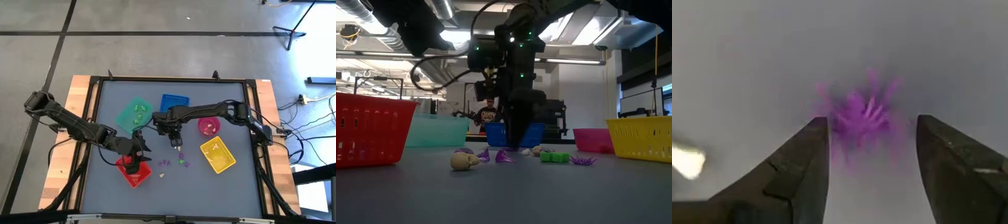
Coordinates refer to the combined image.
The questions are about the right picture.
**To point the jaws dead-on at the purple spider at pixel (862,118), how much should they move horizontally and vertically in the gripper's frame?**
You'd go 0.4 centimeters left and 0.5 centimeters up.

